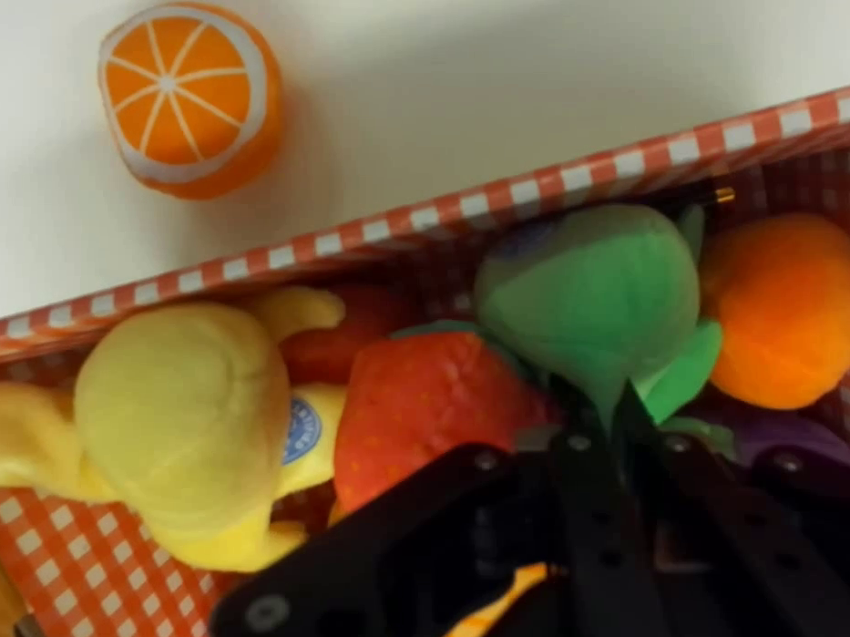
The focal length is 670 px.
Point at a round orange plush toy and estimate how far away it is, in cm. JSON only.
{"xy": [793, 311], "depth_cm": 17.7}
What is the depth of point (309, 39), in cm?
21.7
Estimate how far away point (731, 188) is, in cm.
21.9
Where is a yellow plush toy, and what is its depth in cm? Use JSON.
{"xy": [182, 414], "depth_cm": 14.4}
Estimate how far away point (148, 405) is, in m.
0.14
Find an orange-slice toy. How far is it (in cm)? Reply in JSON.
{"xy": [187, 91], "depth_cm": 18.4}
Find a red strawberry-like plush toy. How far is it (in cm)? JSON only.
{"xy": [433, 402], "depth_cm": 15.6}
